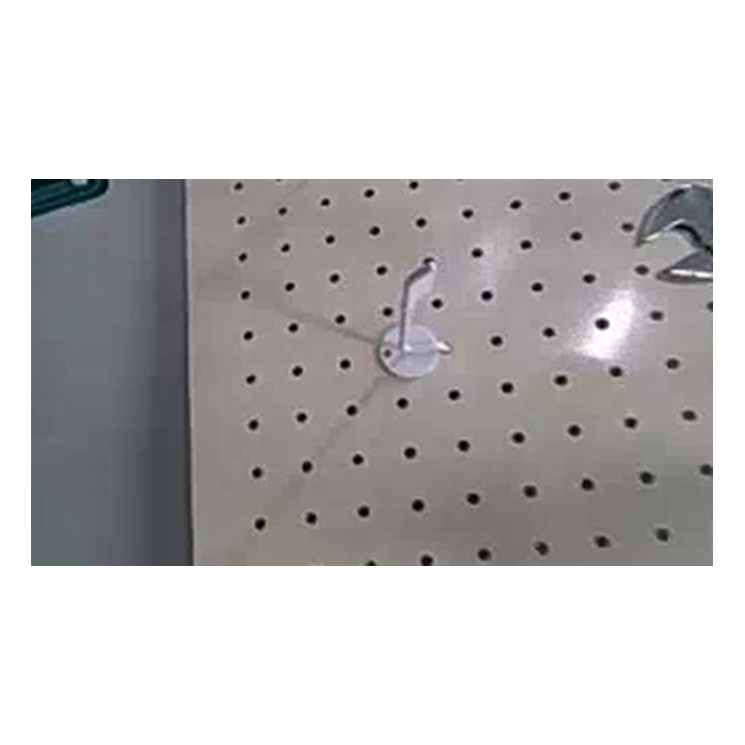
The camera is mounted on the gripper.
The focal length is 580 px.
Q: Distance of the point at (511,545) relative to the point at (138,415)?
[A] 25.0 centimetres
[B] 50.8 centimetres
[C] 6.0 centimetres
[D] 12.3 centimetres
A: [A] 25.0 centimetres
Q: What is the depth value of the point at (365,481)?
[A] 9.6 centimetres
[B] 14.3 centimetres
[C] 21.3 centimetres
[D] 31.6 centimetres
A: [D] 31.6 centimetres
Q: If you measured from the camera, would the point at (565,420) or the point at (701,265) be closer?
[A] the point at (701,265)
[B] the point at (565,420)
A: [A] the point at (701,265)
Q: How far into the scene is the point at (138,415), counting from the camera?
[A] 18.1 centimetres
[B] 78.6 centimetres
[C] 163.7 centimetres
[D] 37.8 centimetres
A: [D] 37.8 centimetres
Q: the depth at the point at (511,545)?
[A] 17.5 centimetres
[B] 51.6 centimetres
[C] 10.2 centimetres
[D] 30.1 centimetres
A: [D] 30.1 centimetres
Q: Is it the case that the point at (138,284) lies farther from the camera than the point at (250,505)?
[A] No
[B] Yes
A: [B] Yes
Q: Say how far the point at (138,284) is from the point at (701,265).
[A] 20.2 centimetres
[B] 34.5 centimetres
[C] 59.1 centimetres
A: [B] 34.5 centimetres
